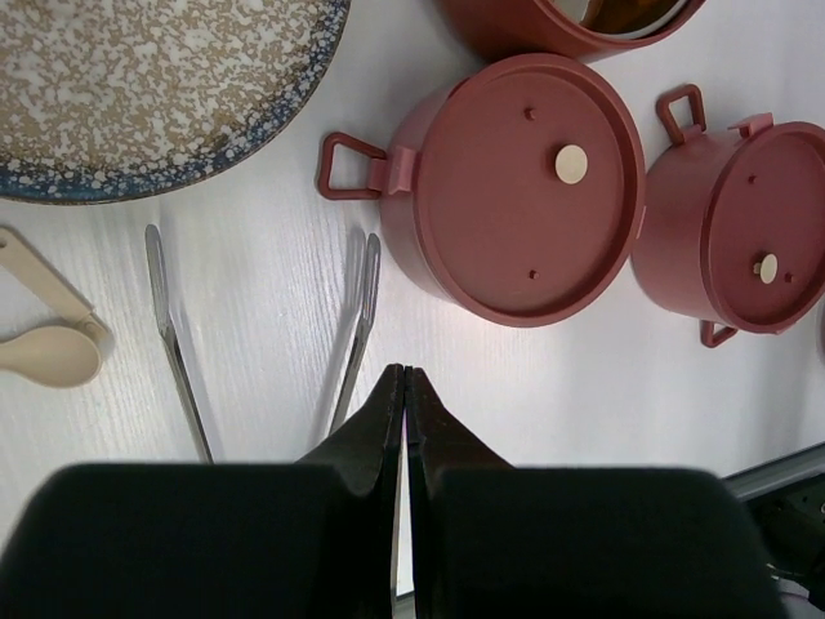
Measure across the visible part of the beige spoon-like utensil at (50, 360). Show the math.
True size ≈ 3.2 cm
Opposite edges: (50, 326), (50, 386)
Size in the image = 386 − 326 = 60 px
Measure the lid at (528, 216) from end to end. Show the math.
True size ≈ 14.2 cm
Opposite edges: (524, 326), (535, 54)
Size in the image = √((535 − 524)² + (326 − 54)²) = 272 px
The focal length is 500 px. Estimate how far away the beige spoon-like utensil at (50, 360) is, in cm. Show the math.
Distance = focal length × true size / size in the image = 500 × 3.2 / 60 = 26.7 cm
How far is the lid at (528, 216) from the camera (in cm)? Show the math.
Distance = focal length × true size / size in the image = 500 × 14.2 / 272 = 26.1 cm
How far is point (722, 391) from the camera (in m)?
0.462
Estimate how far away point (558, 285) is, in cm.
29.8
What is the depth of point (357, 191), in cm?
29.9
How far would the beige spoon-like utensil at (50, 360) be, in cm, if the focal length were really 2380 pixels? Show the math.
Distance = focal length × true size / size in the image = 2380 × 3.2 / 60 = 126.9 cm
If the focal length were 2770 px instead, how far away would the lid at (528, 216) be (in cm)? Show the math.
Distance = focal length × true size / size in the image = 2770 × 14.2 / 272 = 144.6 cm
